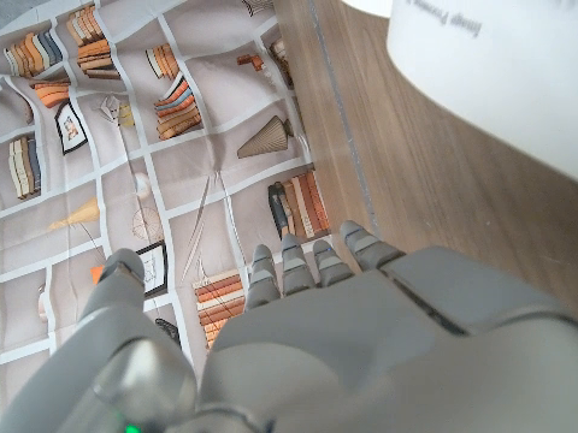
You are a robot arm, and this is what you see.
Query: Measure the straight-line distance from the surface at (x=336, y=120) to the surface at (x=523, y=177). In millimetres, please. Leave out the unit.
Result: 256
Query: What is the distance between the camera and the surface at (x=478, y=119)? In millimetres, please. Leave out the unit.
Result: 82
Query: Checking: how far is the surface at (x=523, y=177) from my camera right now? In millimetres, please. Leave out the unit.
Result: 123
